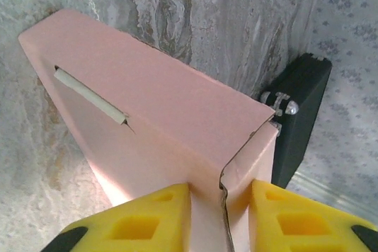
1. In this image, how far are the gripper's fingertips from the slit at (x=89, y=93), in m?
0.062 meters
